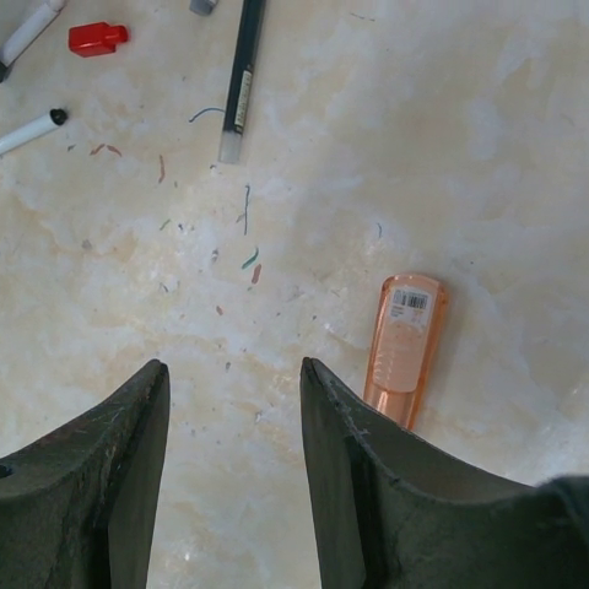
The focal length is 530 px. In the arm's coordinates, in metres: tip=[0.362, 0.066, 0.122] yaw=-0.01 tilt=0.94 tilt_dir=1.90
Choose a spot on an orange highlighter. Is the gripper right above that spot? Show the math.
Orange highlighter: pixel (412, 301)
Going straight down, the gripper lands at: (332, 341)
Offset right in the picture ≈ 0.037 m
Offset up in the picture ≈ 0.019 m
Picture right, in the arm's axes = (cos(yaw), sin(yaw)) = (cos(-0.01), sin(-0.01)) = (1.000, -0.010)
Picture up, in the arm's axes = (-sin(yaw), cos(yaw)) = (0.010, 1.000)
Move = offset right × picture right + offset up × picture up = 0.037 × (1.000, -0.010) + 0.019 × (0.010, 1.000) = (0.037, 0.019) m
Target = tip + move = (0.362, 0.066) + (0.037, 0.019) = (0.399, 0.085) m
Length of the move = √(0.037² + 0.019²) = 0.042 m
Lined up (within 0.02 m)? 0.042 ≥ 0.02, so no
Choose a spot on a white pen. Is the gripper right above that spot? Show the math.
White pen: pixel (48, 123)
Going straight down, the gripper lands at: (332, 341)
Offset right in the picture ≈ -0.166 m
Offset up in the picture ≈ 0.119 m
Picture right, in the arm's axes = (cos(yaw), sin(yaw)) = (cos(-0.01), sin(-0.01)) = (1.000, -0.010)
Picture up, in the arm's axes = (-sin(yaw), cos(yaw)) = (0.010, 1.000)
Move = offset right × picture right + offset up × picture up = -0.166 × (1.000, -0.010) + 0.119 × (0.010, 1.000) = (-0.165, 0.121) m
Target = tip + move = (0.362, 0.066) + (-0.165, 0.121) = (0.197, 0.187) m
Length of the move = √((-0.165)² + 0.121²) = 0.205 m
Lined up (within 0.02 m)? 0.205 ≥ 0.02, so no
